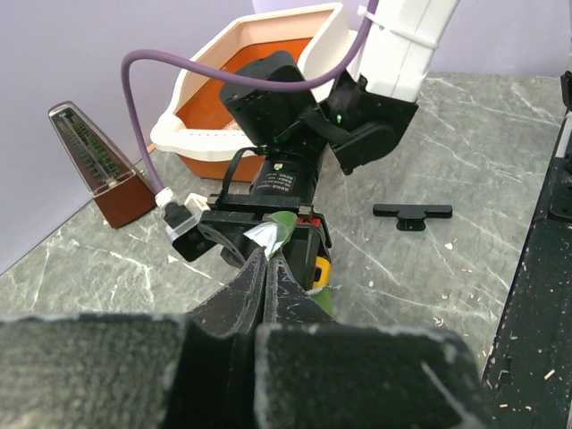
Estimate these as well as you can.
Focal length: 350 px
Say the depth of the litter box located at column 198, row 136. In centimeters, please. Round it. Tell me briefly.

Roughly 53 centimetres from the viewpoint.

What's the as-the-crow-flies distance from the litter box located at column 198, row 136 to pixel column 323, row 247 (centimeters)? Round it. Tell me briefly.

Best guess: 33 centimetres.

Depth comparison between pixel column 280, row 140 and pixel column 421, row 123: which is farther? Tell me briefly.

I think pixel column 421, row 123.

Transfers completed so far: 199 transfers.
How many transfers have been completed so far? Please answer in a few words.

199 transfers

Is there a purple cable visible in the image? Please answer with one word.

Yes

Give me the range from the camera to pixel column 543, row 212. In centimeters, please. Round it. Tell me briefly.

Depth: 42 centimetres.

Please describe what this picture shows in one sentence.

A gripper in the foreground meets a black robot arm with a purple cable above a grey marbled surface, with a white and orange plastic container and a dark reddish-brown tapered object behind.

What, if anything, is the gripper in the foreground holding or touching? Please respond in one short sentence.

The gripper's tips appear to be touching a crumpled piece of green and white material.

